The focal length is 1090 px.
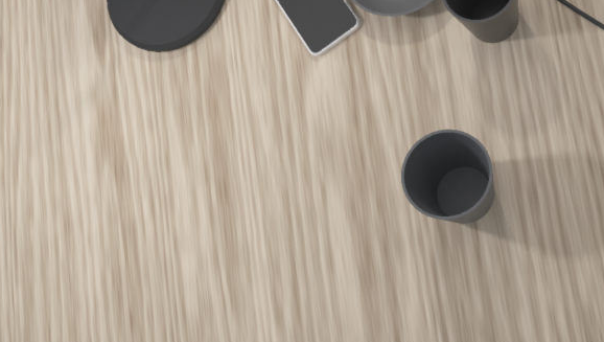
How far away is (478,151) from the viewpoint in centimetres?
110.3

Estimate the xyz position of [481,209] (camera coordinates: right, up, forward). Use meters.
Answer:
(0.181, -0.039, 1.104)

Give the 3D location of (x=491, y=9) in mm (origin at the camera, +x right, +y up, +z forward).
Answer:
(209, 177, 1206)

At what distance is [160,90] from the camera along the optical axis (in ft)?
4.344

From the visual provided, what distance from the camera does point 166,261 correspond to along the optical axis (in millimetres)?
1270

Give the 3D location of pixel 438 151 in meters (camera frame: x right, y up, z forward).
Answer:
(0.141, 0.021, 1.131)

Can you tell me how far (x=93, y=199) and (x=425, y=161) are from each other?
42.6 cm

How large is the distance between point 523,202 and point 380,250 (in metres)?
0.160

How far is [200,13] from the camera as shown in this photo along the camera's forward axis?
130.9 cm

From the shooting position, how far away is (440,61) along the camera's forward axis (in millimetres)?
1216

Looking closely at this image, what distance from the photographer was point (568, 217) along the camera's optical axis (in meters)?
1.133

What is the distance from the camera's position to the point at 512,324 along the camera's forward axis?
1127mm

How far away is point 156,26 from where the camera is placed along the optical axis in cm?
132.5

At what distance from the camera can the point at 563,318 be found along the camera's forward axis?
1112 millimetres
